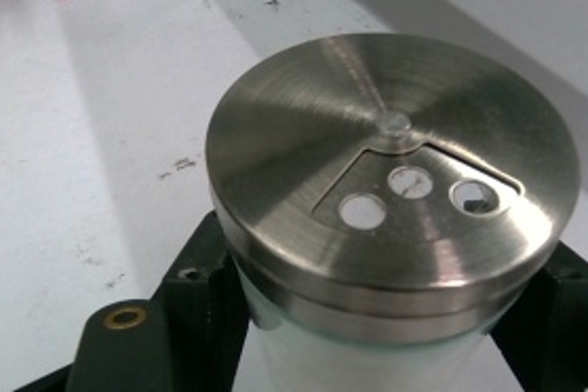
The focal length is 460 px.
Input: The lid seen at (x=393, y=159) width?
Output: About 3.7 cm across.
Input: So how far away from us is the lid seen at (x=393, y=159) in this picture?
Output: The lid seen at (x=393, y=159) sits about 4.9 cm away.
